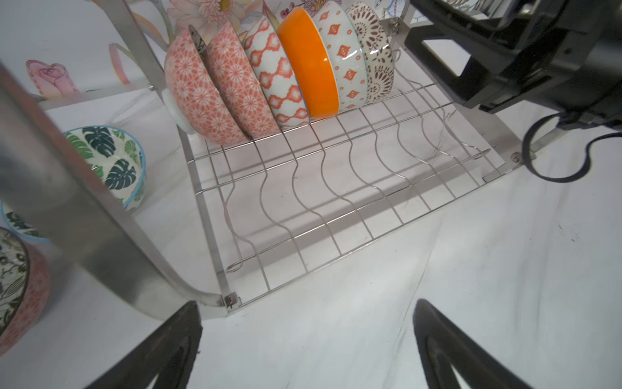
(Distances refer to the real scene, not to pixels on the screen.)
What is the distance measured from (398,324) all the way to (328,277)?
0.09 meters

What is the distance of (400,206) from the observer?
286 mm

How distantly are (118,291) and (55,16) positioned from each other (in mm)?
400

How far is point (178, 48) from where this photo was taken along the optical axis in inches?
7.31

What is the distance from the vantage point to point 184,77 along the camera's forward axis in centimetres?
18.4

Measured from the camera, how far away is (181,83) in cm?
18.6

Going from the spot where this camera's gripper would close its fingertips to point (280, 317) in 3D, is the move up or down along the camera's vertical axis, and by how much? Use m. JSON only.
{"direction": "down", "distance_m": 0.073}

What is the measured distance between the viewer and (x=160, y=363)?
0.230ft

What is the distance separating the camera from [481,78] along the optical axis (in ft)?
0.57

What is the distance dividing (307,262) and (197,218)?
0.457 ft

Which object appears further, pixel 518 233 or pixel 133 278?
pixel 518 233

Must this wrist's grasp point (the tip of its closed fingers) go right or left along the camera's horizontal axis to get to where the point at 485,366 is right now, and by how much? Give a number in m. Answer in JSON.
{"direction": "right", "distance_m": 0.050}

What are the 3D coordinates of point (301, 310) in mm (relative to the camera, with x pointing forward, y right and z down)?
(229, -7, 119)

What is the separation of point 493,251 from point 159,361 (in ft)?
1.13

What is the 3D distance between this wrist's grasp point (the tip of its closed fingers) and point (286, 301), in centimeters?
15.1

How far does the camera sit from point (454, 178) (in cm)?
31.0

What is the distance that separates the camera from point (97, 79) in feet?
1.16

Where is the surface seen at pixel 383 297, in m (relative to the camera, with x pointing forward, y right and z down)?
(0.240, 0.083, 0.111)

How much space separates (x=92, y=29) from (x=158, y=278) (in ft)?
1.31

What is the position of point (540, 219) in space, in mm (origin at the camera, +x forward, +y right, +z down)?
(295, 314, 38)

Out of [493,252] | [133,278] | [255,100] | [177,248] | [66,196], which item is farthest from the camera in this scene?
[493,252]

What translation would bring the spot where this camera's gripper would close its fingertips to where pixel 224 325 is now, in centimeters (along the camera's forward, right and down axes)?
(12.4, -8.5, 7.7)

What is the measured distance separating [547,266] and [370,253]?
222 millimetres

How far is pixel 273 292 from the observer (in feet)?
0.77

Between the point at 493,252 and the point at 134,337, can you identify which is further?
the point at 493,252

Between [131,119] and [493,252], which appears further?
[131,119]

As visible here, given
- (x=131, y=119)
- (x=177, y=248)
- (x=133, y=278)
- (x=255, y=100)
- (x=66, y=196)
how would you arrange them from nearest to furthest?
(x=66, y=196) < (x=133, y=278) < (x=255, y=100) < (x=177, y=248) < (x=131, y=119)
